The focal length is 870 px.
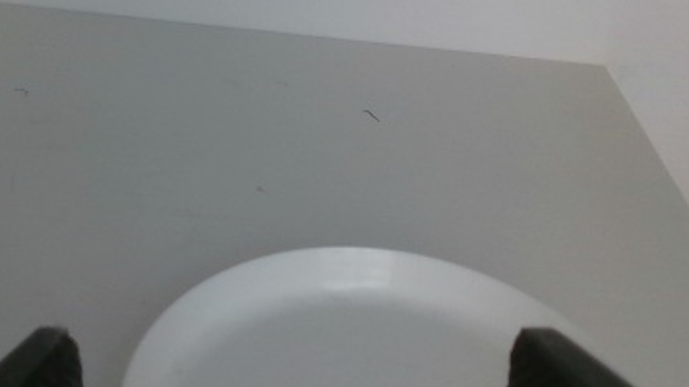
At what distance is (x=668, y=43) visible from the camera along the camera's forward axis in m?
0.669

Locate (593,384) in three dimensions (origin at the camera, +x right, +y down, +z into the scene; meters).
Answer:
(0.027, 0.021, 0.102)

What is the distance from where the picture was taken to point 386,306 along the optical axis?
394mm

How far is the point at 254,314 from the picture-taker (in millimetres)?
374

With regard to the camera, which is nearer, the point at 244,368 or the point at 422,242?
the point at 244,368

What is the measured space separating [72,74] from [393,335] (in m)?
0.293

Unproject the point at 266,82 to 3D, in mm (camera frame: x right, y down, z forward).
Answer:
(-52, -74, 580)

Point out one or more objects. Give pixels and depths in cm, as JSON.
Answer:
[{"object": "white bowl", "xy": [351, 357], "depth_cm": 36.5}]

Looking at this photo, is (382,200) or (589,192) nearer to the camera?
(382,200)

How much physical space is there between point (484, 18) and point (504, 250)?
259 mm

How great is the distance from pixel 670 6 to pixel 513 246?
29.4cm

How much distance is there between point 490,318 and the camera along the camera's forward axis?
38.8cm

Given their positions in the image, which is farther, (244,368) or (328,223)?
(328,223)

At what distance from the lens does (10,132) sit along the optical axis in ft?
1.579

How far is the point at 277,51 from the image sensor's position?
62.4cm

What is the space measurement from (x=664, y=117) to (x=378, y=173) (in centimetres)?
30.9

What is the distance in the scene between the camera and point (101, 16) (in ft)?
2.075

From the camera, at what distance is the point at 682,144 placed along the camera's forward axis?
71.9 cm
